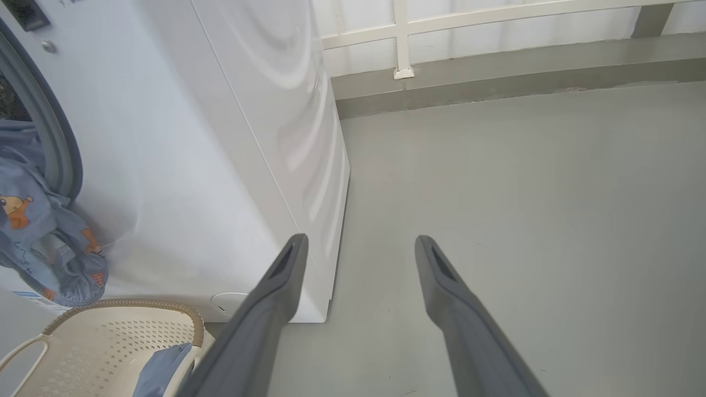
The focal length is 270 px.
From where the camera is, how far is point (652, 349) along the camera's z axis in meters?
0.33

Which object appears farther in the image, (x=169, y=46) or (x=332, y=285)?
(x=332, y=285)

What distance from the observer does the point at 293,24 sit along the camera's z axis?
0.38 meters

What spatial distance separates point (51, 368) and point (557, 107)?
1239 millimetres

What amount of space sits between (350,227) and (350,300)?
167 mm

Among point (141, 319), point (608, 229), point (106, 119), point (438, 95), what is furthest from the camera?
point (438, 95)

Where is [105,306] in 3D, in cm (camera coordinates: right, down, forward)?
(-36.9, 16.6, 39.8)

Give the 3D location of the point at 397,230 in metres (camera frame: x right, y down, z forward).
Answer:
(0.095, 0.072, 0.569)

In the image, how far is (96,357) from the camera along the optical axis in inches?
16.39

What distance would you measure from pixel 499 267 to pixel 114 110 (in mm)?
536

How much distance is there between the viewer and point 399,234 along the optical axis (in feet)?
1.83

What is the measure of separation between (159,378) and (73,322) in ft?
0.71

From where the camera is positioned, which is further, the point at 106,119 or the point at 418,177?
the point at 418,177

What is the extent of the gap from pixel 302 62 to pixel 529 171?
1.791ft

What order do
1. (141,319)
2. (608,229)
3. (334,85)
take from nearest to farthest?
(141,319), (608,229), (334,85)

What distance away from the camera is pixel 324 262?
1.462 feet

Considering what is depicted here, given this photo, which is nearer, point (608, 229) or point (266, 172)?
point (266, 172)

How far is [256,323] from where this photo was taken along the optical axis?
0.07 m

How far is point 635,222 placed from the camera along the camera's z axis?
47.0 centimetres

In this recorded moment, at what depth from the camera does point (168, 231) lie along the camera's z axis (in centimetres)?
28.8

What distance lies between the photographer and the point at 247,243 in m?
0.29

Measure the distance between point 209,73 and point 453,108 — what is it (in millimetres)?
860

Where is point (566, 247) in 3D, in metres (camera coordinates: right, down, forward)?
(0.371, 0.090, 0.464)
